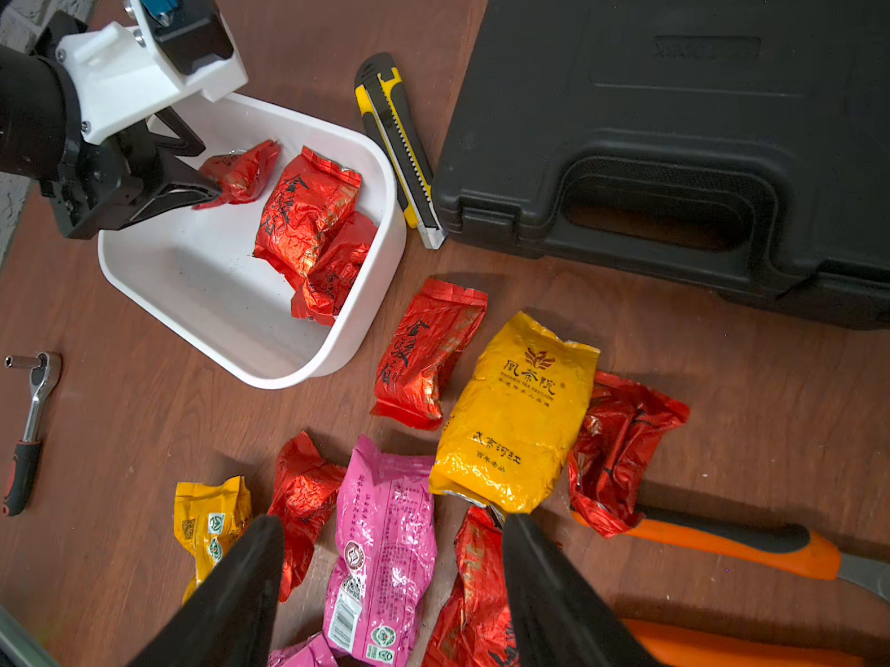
Operator: Do I correct left or right to get aligned with the yellow-orange foil sachet? Answer in a sentence.
Robot: The yellow-orange foil sachet lies to the gripper's right.
Operator: Is the white label at a distance of less than 80 millimetres from the tips of the gripper fingers? Return a boolean.
Robot: False
Operator: How much should the end effector move right or left, up or down, and forward or back to get to the black hard case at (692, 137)? Answer in a sentence.
Robot: Reaching the black hard case means the fingers travel 136 millimetres right, 81 millimetres up and 131 millimetres forward.
Operator: what move, relative to the hand itself, reaches the yellow-and-black utility knife
Answer in a sentence.
Robot: Along the gripper's own axes, the yellow-and-black utility knife is offset from the fingertips by 0 millimetres right, 73 millimetres up and 254 millimetres forward.
